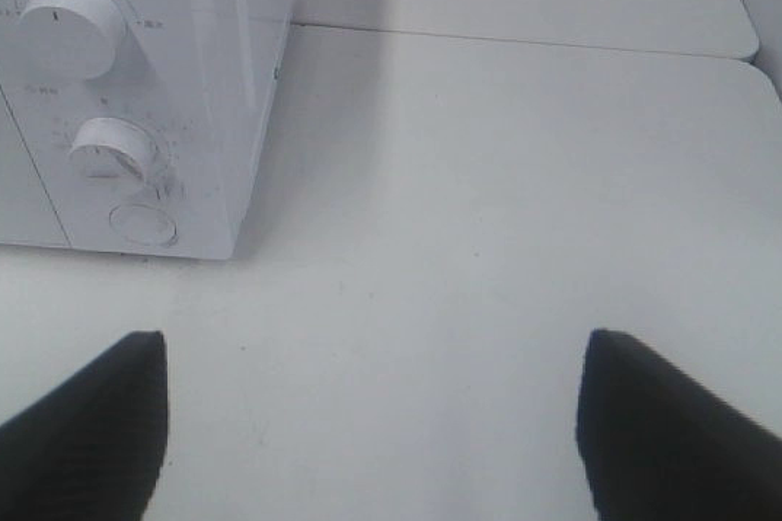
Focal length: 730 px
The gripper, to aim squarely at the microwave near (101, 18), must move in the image up.
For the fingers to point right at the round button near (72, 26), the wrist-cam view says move up.
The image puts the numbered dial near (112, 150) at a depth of 331 mm.
